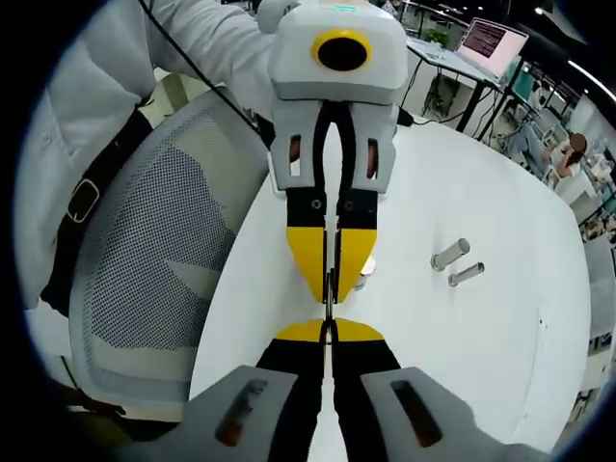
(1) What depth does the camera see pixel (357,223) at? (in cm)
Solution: 11.3 cm from the camera.
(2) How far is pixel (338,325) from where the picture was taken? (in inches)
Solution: Looks like 4.0 in.
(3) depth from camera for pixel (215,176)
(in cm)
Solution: Close to 26.1 cm.
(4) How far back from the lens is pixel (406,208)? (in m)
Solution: The depth is 0.281 m.
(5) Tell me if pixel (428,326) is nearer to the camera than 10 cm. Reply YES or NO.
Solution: NO.
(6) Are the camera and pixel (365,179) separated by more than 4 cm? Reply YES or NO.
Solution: YES.
